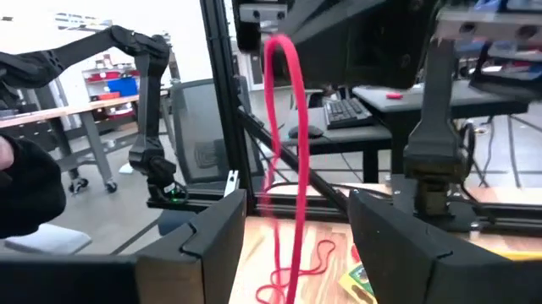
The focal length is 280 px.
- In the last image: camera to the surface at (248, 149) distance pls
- 0.56 m.
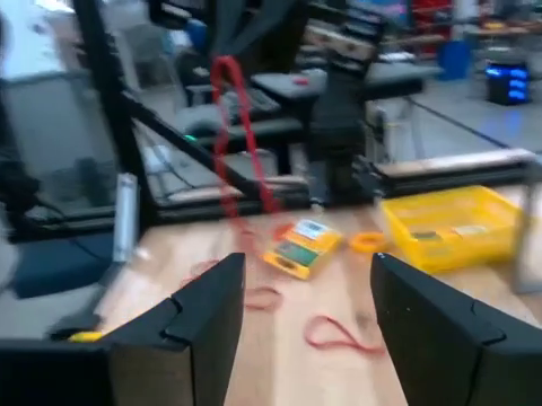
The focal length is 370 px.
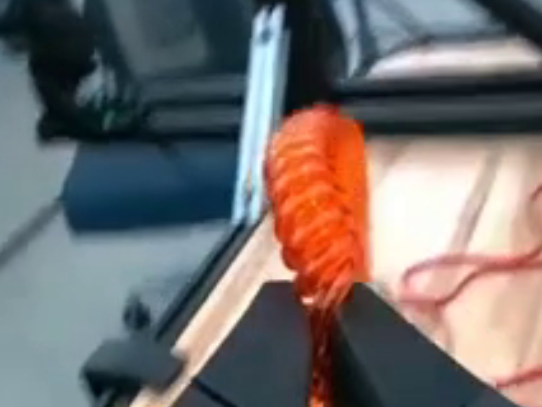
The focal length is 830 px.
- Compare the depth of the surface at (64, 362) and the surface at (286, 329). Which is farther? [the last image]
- The surface at (64, 362) sits farther back.
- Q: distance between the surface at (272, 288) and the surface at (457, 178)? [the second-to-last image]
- 0.41 m
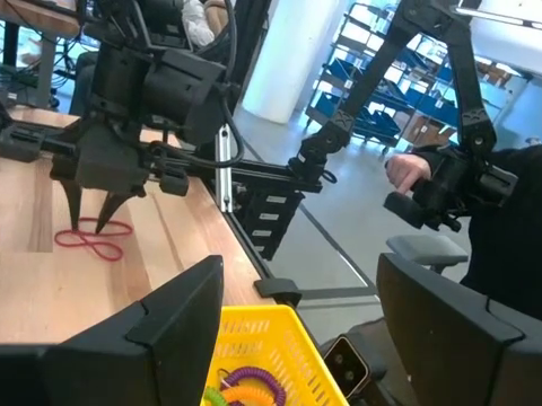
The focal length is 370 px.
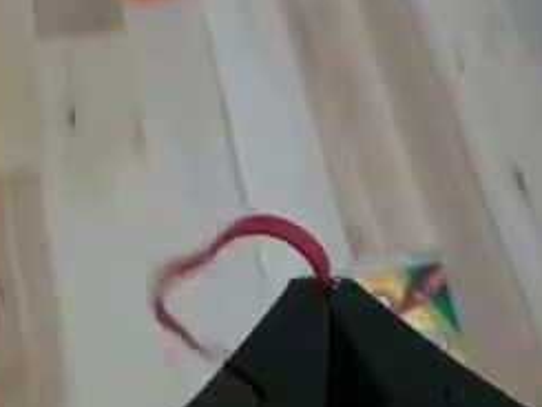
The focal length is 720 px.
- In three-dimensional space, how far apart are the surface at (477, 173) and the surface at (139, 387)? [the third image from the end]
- Close to 0.25 m.
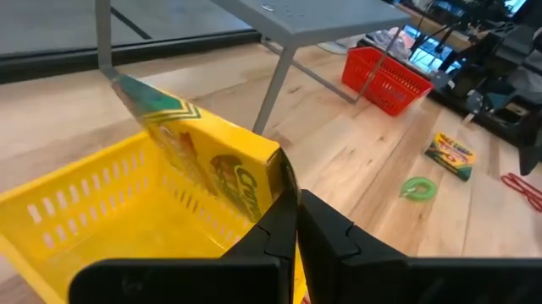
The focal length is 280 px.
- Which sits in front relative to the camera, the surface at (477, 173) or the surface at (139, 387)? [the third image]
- That's the surface at (139, 387).
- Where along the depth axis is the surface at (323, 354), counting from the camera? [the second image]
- 0.36 m from the camera.
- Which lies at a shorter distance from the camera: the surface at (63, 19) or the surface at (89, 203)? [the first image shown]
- It's the surface at (89, 203).
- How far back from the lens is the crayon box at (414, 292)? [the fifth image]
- Its depth is about 0.34 m.
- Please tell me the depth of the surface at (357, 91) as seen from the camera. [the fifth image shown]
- The depth is 0.39 m.
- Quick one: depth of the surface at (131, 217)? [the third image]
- Somewhere near 1.34 m.
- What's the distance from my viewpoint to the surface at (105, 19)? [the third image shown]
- 1.65 m or so.
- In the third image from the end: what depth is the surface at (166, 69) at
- Around 0.33 m.
